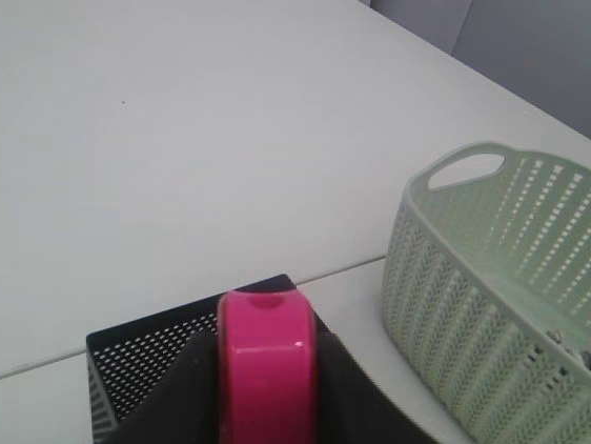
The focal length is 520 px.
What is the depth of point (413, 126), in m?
0.538
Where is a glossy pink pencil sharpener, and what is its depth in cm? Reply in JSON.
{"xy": [267, 328], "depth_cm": 10.6}
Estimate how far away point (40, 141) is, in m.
0.409
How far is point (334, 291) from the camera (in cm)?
33.5
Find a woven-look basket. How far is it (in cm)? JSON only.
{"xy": [463, 321], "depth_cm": 23.7}
